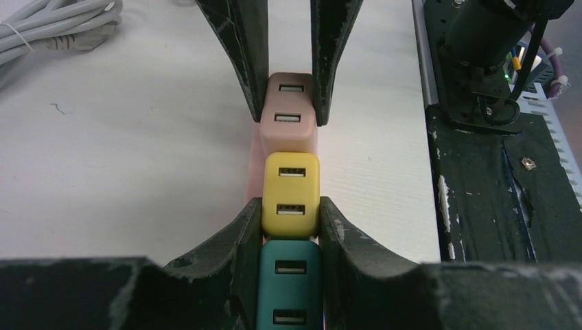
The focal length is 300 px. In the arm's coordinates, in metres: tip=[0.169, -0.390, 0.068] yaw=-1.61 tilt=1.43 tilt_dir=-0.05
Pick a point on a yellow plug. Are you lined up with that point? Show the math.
Yellow plug: pixel (291, 185)
Going straight down, the gripper lands at: (291, 203)
Offset right in the image ~ -0.001 m
Offset up in the image ~ 0.000 m
Image right, in the arm's axes = (cos(yaw), sin(yaw)) = (cos(-1.61), sin(-1.61)) = (-0.039, -0.999)
Image up, in the arm's axes = (-sin(yaw), cos(yaw)) = (0.999, -0.039)
Move = offset right * image right + offset up * image up = -0.001 * (-0.039, -0.999) + 0.000 * (0.999, -0.039) = (0.000, 0.001) m
New position = tip + move = (0.169, -0.390) + (0.000, 0.001) = (0.169, -0.389) m
Length of the move = sqrt(0.000**2 + 0.001**2) = 0.001 m
Lined up (within 0.02 m)? 0.001 < 0.02, so yes
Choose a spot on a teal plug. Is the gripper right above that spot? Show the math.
Teal plug: pixel (290, 289)
Going straight down, the gripper lands at: (291, 203)
Offset right in the image ~ -0.001 m
Offset up in the image ~ -0.043 m
Image right, in the arm's axes = (cos(yaw), sin(yaw)) = (cos(-1.61), sin(-1.61)) = (-0.039, -0.999)
Image up, in the arm's axes = (-sin(yaw), cos(yaw)) = (0.999, -0.039)
Move = offset right * image right + offset up * image up = -0.001 * (-0.039, -0.999) + (-0.043) * (0.999, -0.039) = (-0.043, 0.003) m
New position = tip + move = (0.169, -0.390) + (-0.043, 0.003) = (0.126, -0.387) m
Length of the move = sqrt((-0.043)**2 + 0.003**2) = 0.043 m
Lined up (within 0.02 m)? 0.043 >= 0.02, so no
